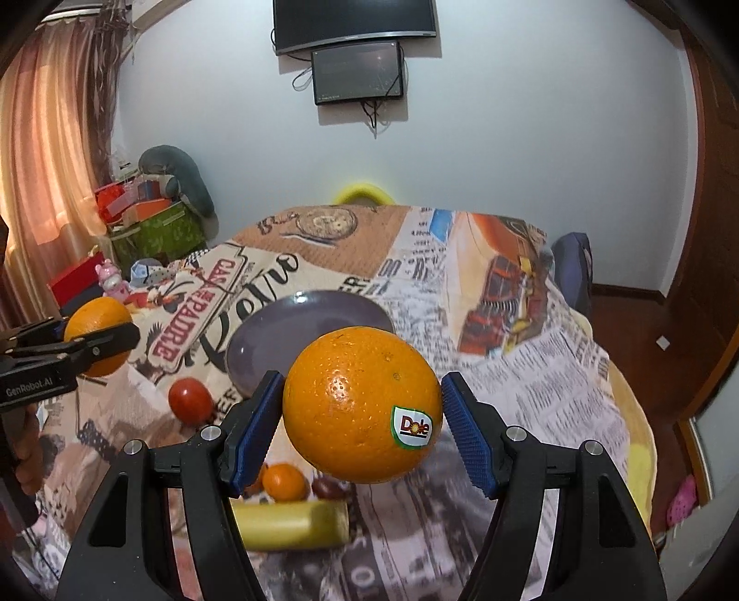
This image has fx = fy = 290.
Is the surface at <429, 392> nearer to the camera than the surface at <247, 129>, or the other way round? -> surface at <429, 392>
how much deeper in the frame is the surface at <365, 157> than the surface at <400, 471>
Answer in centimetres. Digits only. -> 111.6
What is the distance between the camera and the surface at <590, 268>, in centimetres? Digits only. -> 103.9
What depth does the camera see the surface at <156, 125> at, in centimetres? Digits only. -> 116.8
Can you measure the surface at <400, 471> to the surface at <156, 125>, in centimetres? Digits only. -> 206.6
